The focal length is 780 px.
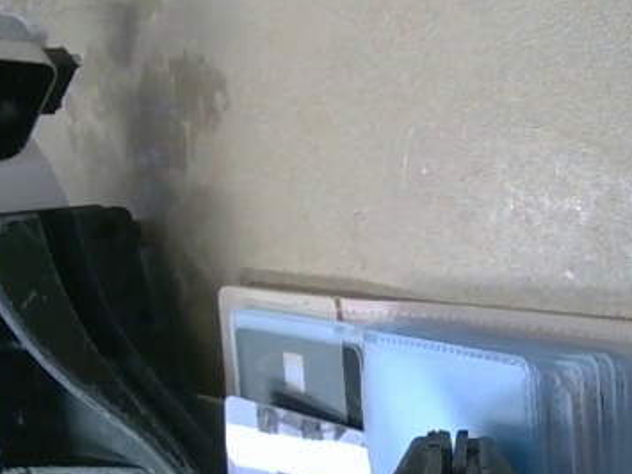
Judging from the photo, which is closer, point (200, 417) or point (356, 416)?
point (356, 416)

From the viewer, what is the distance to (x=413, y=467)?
114 mm

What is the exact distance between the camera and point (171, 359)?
0.262 m

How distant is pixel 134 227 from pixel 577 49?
0.587 feet

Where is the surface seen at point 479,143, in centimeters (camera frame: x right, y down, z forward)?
(3.7, -2.1, 17.1)

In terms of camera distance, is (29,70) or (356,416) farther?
(29,70)

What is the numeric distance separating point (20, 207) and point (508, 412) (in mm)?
196

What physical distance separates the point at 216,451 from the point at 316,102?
0.106 metres

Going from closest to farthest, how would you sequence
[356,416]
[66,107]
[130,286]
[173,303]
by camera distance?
[356,416] < [130,286] < [173,303] < [66,107]

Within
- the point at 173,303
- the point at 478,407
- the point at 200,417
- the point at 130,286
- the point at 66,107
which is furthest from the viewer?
the point at 66,107

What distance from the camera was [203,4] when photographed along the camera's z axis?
0.846ft

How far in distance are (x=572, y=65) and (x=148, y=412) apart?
0.159m

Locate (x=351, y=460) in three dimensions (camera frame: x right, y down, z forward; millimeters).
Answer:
(9, 56, 192)

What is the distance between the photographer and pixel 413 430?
0.168 metres

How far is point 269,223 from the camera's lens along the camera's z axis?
24.0 cm

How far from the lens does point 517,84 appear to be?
0.161m

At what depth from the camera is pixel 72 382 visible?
0.781 ft

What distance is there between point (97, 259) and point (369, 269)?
106 millimetres

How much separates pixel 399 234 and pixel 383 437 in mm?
50

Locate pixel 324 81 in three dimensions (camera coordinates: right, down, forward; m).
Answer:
(0.003, -0.042, 0.213)

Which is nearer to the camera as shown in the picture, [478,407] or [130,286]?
[478,407]

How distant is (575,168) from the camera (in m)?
0.151

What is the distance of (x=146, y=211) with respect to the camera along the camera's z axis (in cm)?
30.4
